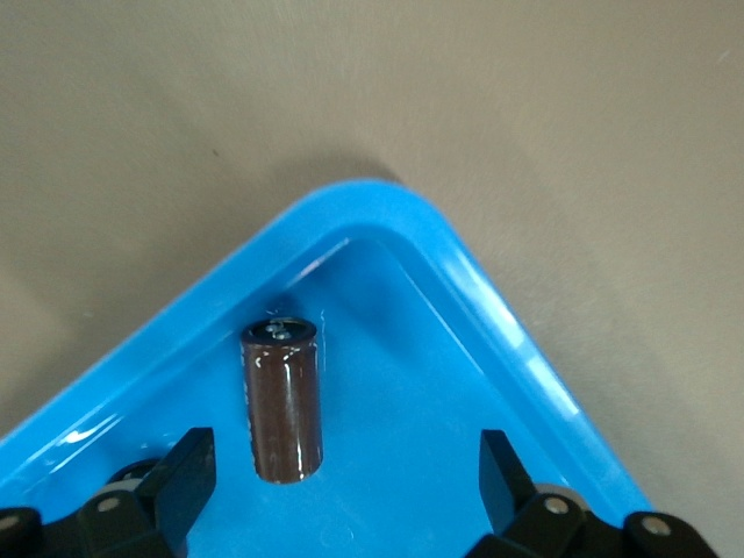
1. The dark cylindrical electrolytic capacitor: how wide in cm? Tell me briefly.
2.5 centimetres, roughly.
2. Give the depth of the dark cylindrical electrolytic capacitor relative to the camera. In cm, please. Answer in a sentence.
Its depth is about 15.0 centimetres.
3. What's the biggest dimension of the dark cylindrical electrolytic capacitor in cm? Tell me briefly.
Best guess, 6.1 centimetres.
